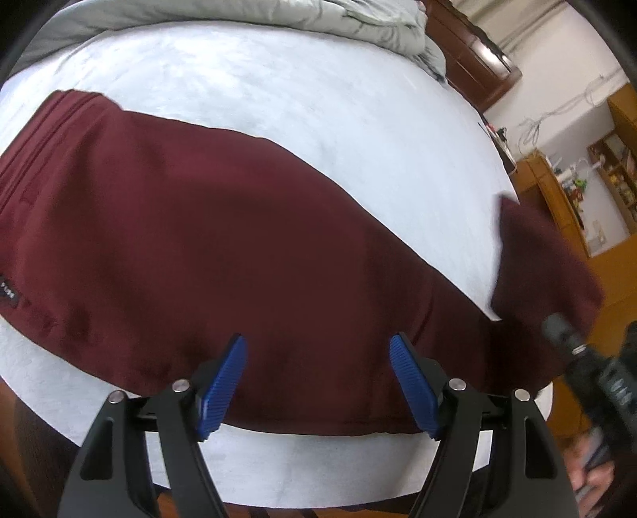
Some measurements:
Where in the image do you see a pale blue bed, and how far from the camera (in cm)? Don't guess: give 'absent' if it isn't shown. (279,92), 24.2 centimetres
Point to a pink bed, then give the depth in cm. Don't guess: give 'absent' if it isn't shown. absent
